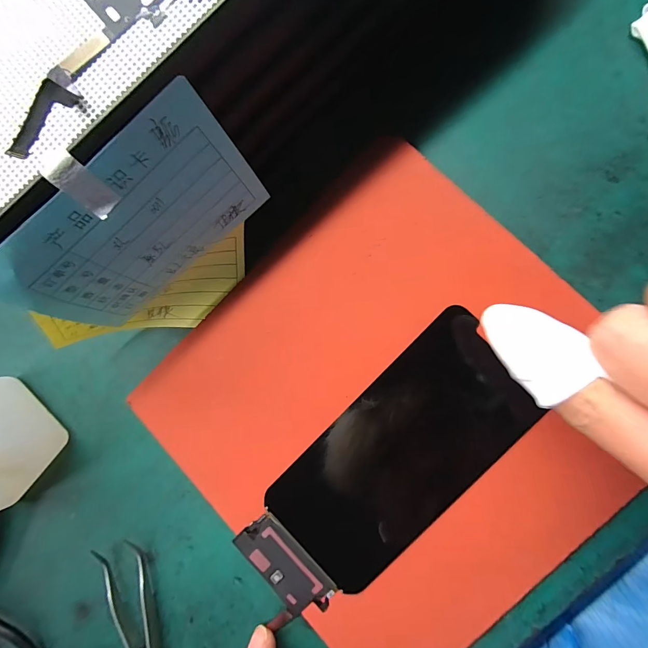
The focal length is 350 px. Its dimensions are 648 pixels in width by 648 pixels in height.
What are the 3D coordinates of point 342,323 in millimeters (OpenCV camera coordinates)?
(10, -1, 183)

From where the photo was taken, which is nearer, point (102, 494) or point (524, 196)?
point (524, 196)

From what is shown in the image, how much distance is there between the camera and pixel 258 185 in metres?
0.154

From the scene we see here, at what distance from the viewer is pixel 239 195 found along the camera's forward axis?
15.1 cm

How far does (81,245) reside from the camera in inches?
4.82

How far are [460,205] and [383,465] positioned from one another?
10.61 inches

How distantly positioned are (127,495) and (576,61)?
331 millimetres

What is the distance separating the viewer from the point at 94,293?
0.460ft

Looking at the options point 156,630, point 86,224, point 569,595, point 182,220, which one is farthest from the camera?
point 156,630

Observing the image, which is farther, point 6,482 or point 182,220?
point 6,482

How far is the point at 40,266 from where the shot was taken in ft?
0.392

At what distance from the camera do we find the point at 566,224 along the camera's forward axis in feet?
0.562

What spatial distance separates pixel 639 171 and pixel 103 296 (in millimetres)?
253

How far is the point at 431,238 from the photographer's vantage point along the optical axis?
174 mm

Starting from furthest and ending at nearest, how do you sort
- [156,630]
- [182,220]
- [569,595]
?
[156,630] → [569,595] → [182,220]

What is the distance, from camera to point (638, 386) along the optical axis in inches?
4.05

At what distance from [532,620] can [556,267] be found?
17.0 cm

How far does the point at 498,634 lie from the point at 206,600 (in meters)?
0.149

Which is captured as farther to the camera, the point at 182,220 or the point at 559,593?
the point at 559,593

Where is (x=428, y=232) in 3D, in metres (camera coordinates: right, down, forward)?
(0.053, -0.046, 0.175)

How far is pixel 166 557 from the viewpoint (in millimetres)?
196

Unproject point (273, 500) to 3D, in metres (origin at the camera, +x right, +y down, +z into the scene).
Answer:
(-0.026, 0.091, 0.182)

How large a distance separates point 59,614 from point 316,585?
0.505ft
